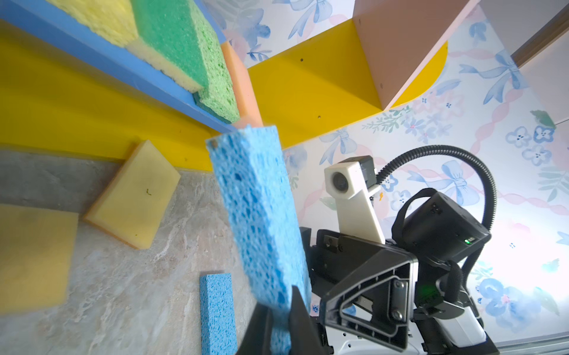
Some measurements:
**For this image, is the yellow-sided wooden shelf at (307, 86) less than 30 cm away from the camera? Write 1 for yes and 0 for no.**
0

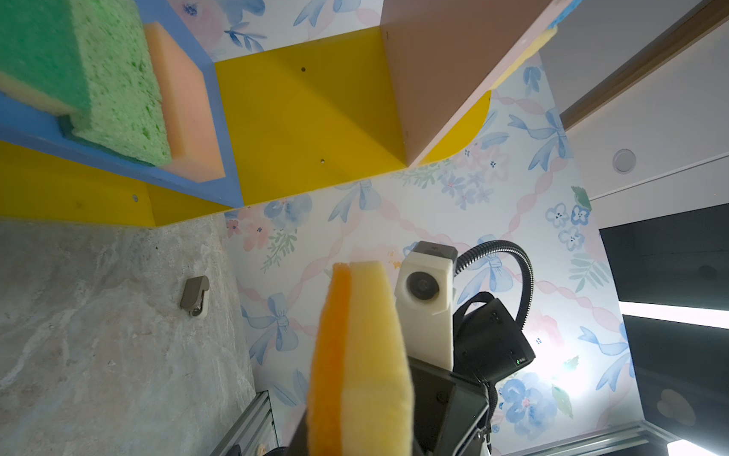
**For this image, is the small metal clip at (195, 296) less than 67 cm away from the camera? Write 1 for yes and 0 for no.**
1

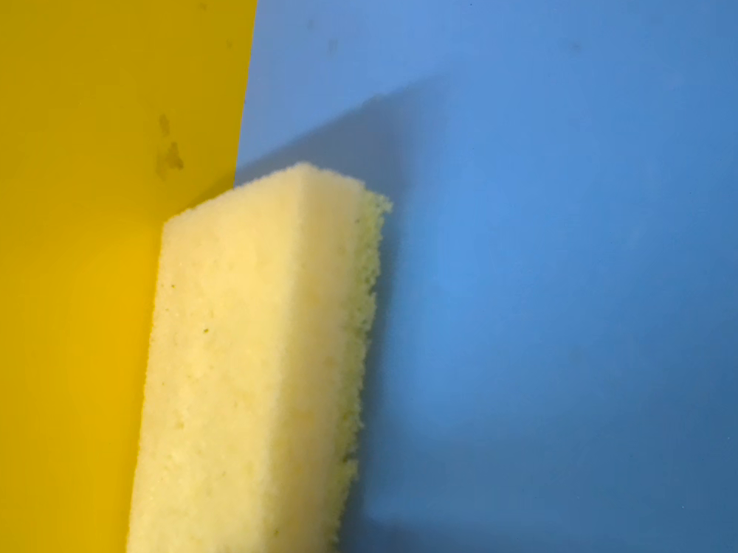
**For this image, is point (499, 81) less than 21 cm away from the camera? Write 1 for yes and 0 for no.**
1

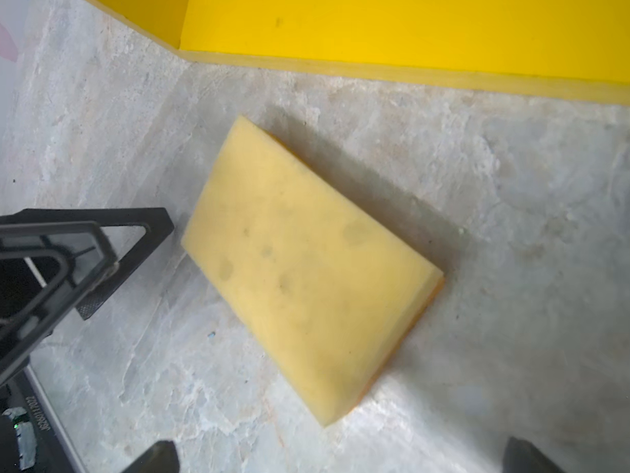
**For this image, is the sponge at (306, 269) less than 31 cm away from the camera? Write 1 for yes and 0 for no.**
1

